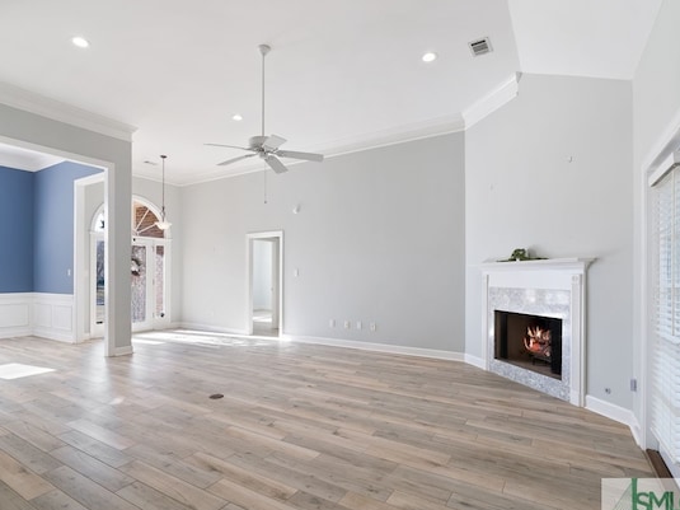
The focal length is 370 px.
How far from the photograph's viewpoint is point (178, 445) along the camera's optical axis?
259cm

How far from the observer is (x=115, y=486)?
2071mm

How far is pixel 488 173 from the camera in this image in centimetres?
486

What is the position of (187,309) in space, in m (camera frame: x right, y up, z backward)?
(-3.58, -1.28, -8.48)

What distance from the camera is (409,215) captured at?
576 centimetres

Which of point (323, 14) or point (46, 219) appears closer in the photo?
point (323, 14)

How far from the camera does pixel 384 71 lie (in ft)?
13.4

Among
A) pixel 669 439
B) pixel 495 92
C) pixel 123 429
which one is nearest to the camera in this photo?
pixel 669 439

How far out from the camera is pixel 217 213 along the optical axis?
8.05 meters

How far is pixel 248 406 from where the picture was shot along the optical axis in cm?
342

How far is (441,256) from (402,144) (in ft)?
6.12

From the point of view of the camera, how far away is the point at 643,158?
2.82m

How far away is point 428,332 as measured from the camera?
5547 mm

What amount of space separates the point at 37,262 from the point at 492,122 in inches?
335

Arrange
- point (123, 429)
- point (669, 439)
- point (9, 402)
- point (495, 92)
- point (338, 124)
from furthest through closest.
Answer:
point (338, 124) → point (495, 92) → point (9, 402) → point (123, 429) → point (669, 439)

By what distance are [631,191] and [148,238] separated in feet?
27.1

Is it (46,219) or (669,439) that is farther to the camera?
(46,219)

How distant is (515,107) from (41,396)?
6.02m

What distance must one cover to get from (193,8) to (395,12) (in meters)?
1.67

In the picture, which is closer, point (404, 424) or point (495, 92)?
point (404, 424)

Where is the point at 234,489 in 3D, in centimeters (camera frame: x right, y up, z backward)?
(-61, -135, -208)

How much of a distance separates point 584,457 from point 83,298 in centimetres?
752

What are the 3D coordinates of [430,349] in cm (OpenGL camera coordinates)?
(133, -140, -552)
